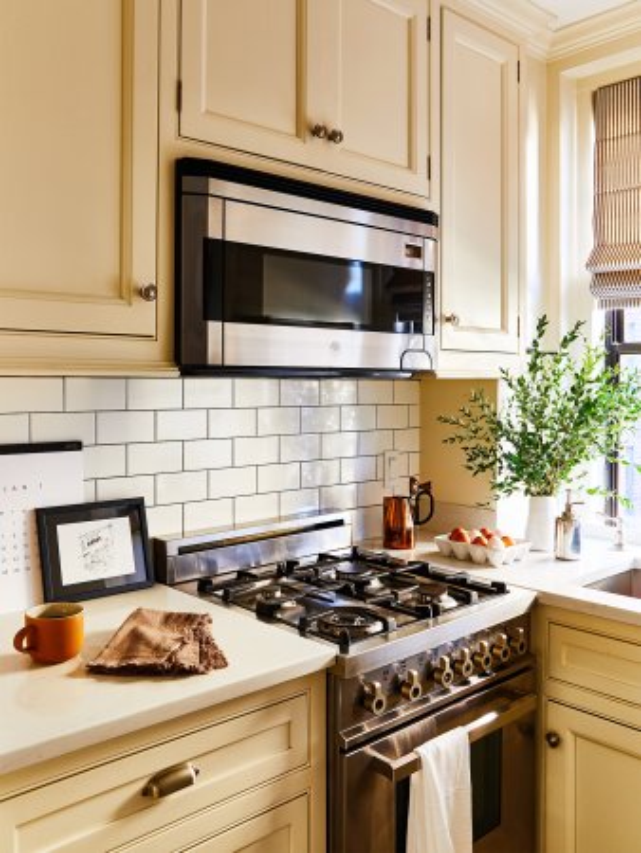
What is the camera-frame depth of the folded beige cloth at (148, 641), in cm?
135.4
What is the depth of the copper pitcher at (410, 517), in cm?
229.7
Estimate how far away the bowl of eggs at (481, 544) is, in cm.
219.7
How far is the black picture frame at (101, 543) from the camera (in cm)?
175.7
